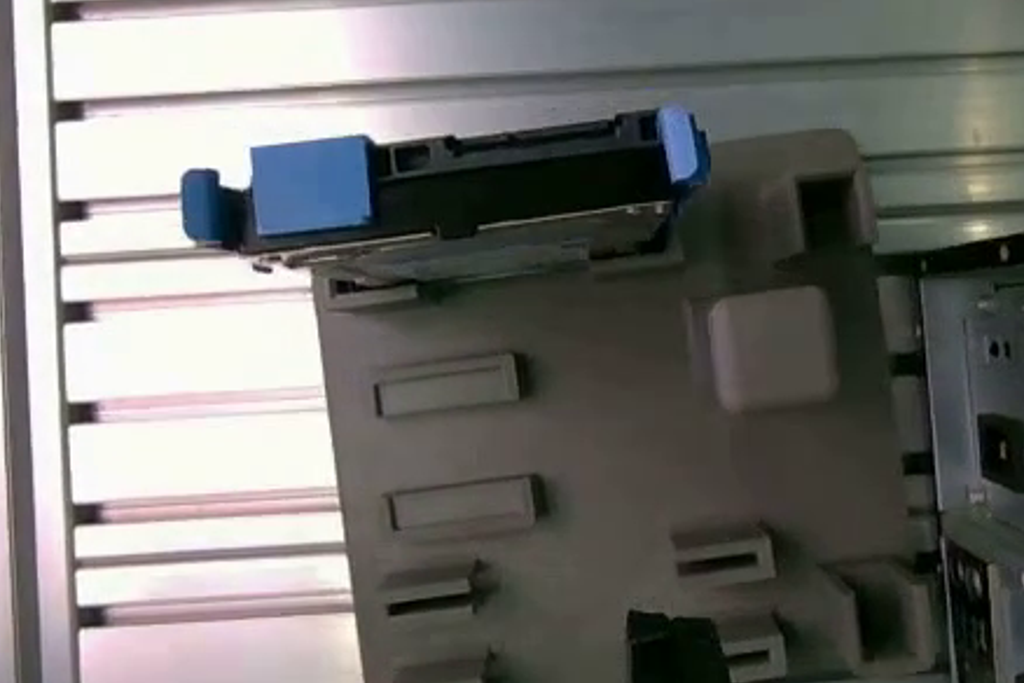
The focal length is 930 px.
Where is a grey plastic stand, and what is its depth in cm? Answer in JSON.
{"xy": [583, 447], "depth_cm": 35.6}
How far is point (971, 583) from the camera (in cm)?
33.0
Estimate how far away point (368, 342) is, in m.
0.35
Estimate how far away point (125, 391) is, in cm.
36.0
